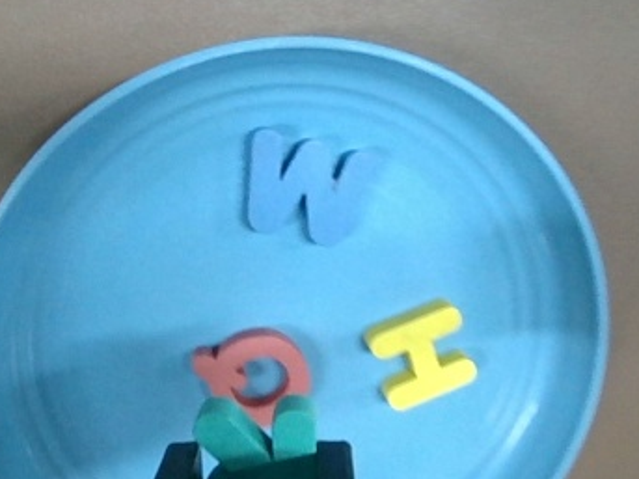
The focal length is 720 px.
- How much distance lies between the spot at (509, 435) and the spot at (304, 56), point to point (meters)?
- 0.146 m
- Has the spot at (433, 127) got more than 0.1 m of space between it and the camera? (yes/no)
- Yes
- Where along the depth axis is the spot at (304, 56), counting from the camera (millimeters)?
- 201 mm
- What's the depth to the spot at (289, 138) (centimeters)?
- 21.8 cm
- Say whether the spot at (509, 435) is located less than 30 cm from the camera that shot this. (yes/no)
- Yes
